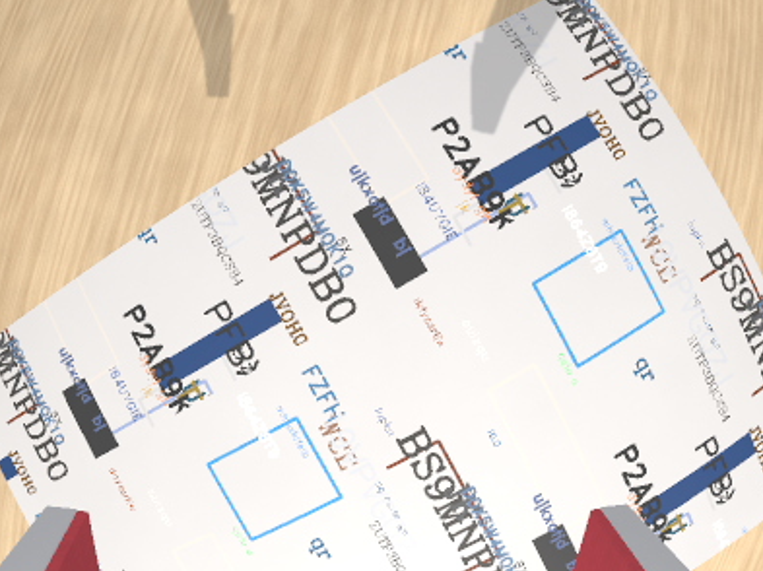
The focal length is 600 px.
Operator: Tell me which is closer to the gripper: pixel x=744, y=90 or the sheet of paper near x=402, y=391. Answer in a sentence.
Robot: That would be the sheet of paper.
